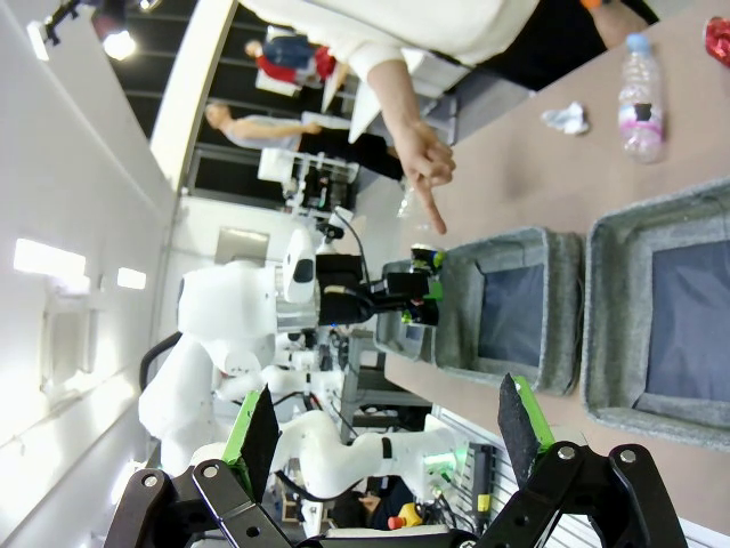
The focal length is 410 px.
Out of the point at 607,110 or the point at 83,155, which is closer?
the point at 607,110

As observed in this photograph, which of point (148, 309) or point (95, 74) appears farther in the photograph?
point (148, 309)

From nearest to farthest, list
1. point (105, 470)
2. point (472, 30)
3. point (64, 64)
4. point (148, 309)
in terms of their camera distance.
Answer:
1. point (472, 30)
2. point (64, 64)
3. point (105, 470)
4. point (148, 309)

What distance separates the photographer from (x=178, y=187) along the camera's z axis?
5156 mm

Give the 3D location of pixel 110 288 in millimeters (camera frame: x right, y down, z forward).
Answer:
(-2286, 59, 3300)

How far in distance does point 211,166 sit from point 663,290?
5809 millimetres

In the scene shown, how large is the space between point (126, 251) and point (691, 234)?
422.2cm

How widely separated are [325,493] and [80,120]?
2.73 m

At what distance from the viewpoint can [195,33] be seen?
16.213 ft

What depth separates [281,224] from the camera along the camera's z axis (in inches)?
217.81

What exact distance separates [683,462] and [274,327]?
49.9 cm

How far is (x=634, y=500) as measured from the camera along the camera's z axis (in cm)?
7.1

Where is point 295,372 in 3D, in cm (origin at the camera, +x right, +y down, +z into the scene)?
(-34.9, 46.8, 210.4)

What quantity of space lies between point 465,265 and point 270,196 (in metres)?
5.12

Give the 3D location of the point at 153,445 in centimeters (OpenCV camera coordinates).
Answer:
(-283.7, 221.1, 485.9)

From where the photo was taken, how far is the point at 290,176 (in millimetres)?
4453

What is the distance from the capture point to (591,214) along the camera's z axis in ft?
1.69

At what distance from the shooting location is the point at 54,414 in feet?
7.20

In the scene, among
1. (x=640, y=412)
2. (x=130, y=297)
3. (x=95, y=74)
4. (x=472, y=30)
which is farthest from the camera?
(x=130, y=297)

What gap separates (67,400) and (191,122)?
4.00 meters

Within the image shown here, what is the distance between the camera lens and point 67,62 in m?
1.78

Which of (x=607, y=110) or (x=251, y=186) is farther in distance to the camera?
(x=251, y=186)

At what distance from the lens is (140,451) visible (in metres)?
4.34
